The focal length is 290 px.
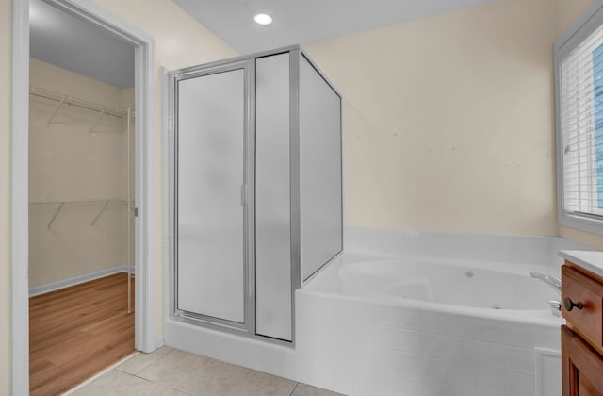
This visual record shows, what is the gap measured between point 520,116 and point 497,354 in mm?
1690

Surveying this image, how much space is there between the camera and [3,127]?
131cm

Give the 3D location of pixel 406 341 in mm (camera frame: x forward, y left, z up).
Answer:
(1435, -513, -702)

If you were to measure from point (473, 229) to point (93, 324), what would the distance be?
310 centimetres

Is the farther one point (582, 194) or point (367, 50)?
point (367, 50)

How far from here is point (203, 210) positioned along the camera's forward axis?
1973 millimetres

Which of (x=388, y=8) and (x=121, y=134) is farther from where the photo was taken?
(x=121, y=134)

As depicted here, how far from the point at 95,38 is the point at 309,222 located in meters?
2.55

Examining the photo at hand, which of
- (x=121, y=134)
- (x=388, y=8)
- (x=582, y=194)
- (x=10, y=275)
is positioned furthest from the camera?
(x=121, y=134)

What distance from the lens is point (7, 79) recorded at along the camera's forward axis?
131cm

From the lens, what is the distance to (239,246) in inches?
73.3

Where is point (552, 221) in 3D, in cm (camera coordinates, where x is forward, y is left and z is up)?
(207, -177, -16)

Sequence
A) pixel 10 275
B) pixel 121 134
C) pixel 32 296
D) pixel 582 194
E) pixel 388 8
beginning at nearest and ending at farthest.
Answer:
pixel 10 275
pixel 582 194
pixel 388 8
pixel 32 296
pixel 121 134

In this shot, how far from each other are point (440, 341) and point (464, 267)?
963 mm

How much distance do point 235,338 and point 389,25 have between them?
105 inches

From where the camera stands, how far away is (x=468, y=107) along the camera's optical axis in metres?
2.25

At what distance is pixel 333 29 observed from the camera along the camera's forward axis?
251 centimetres

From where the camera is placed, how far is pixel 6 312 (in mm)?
1317

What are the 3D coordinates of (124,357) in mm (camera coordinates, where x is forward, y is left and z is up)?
(1887, 1135, -1026)

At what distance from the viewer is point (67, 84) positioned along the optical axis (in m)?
3.32

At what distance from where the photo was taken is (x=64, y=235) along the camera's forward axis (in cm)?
334

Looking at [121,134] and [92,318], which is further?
[121,134]

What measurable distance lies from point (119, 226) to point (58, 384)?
8.66 feet
